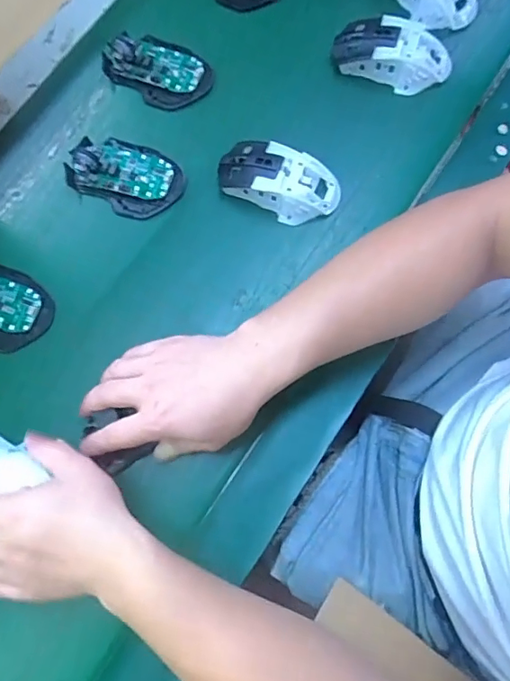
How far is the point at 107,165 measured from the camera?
49.9 centimetres

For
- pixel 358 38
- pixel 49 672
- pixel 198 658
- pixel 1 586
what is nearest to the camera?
pixel 198 658

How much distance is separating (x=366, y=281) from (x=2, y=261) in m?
0.345

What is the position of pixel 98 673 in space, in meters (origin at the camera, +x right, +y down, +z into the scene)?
(-0.127, 0.268, 0.415)

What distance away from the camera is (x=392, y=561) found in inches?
19.24

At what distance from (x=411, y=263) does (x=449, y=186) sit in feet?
0.558

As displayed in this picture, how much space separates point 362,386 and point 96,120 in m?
0.378

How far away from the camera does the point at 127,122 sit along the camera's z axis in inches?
20.49

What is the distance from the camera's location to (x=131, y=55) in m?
0.523

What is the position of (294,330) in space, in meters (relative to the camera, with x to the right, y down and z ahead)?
(0.029, -0.007, 0.377)

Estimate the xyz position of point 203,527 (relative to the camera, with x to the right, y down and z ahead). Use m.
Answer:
(-0.044, 0.157, 0.434)

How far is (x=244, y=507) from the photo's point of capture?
0.445 meters

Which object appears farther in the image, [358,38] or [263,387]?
[358,38]

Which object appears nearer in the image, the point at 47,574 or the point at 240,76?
the point at 47,574

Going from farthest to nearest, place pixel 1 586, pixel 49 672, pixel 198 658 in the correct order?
1. pixel 49 672
2. pixel 1 586
3. pixel 198 658

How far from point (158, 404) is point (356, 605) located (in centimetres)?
24.5

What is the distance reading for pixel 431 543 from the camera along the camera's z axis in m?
0.450

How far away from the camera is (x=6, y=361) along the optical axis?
0.459 m

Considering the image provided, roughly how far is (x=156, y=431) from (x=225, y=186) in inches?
9.57

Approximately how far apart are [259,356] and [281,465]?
130mm

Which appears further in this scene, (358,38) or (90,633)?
(358,38)

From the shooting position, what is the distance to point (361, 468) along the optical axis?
0.515 meters

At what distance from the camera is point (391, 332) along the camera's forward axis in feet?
1.331
